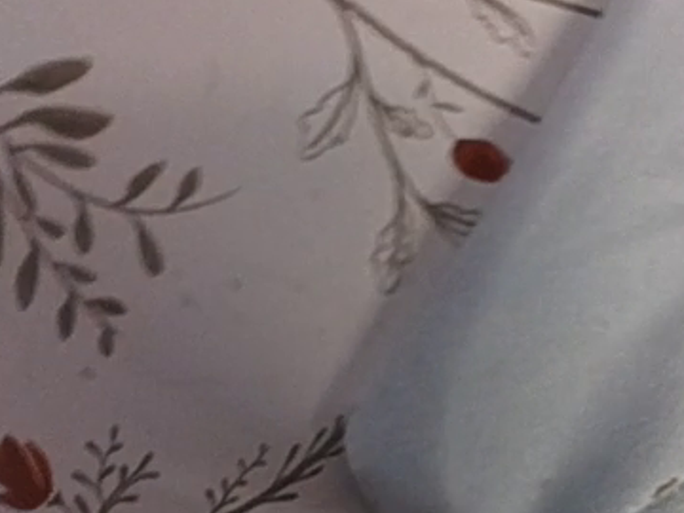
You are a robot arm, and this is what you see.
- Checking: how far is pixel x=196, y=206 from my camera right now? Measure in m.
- It's 0.082 metres away.
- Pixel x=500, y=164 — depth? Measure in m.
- 0.086 metres, roughly.
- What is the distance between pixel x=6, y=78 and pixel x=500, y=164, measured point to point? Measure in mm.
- About 68 millimetres, straight-line.
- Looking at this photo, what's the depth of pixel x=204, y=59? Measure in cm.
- It's about 8.0 centimetres away.
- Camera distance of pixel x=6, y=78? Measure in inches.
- Roughly 3.0 inches.
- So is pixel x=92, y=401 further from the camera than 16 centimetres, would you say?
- no
